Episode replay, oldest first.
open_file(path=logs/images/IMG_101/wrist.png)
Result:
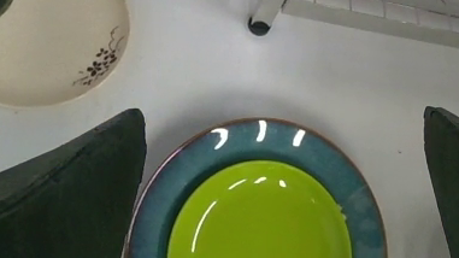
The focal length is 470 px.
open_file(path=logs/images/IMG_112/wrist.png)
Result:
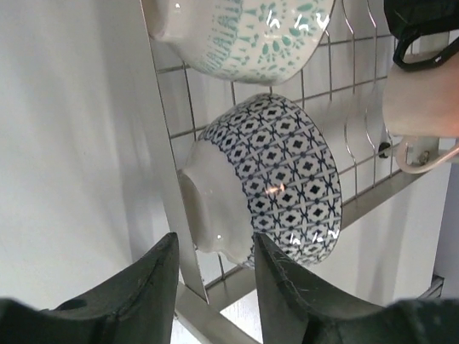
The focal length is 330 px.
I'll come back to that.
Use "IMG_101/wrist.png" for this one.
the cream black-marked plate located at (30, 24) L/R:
Left.
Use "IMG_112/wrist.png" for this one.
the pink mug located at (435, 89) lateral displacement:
Right 20.9 cm.
